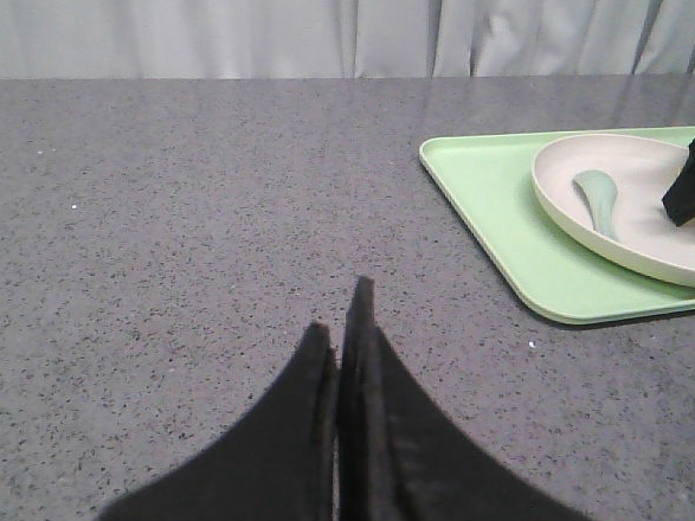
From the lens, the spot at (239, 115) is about 63.0 cm away.
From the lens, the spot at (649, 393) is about 35.2 cm away.
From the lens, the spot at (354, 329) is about 12.2 cm away.
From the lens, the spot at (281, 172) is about 53.6 cm away.
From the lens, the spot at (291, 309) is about 38.7 cm away.
